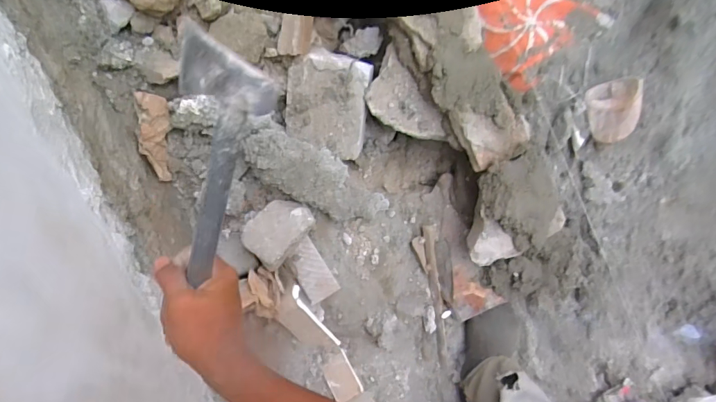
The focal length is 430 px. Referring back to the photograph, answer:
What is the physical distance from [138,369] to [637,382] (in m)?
0.801

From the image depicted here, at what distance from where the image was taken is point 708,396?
0.719 meters

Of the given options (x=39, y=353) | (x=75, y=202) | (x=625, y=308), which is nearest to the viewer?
(x=39, y=353)

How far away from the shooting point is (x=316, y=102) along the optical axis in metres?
0.734

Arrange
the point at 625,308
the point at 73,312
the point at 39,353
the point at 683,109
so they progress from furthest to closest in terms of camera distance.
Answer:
the point at 625,308
the point at 683,109
the point at 73,312
the point at 39,353

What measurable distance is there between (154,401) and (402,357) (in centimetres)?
48.7

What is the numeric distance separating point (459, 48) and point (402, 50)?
9.0cm

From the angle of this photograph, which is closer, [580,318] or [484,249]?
[484,249]

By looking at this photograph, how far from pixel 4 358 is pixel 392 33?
617mm

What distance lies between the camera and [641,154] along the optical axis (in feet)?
2.263

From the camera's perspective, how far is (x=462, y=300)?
2.590 feet

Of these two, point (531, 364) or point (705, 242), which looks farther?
point (531, 364)

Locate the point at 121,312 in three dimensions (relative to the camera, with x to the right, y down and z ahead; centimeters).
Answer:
(-26.4, 12.5, 47.9)

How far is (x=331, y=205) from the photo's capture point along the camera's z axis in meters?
0.716

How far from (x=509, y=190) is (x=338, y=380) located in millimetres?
452

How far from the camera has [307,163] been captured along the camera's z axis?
0.713 meters

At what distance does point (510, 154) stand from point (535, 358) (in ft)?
1.414

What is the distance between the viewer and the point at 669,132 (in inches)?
25.93

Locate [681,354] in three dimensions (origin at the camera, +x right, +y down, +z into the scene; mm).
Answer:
(576, 274, 762)

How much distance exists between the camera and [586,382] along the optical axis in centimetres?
77.6

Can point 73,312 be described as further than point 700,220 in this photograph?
No

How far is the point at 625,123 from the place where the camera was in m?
0.661

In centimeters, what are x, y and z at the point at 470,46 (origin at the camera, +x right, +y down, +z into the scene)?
(16.8, -23.1, 63.9)
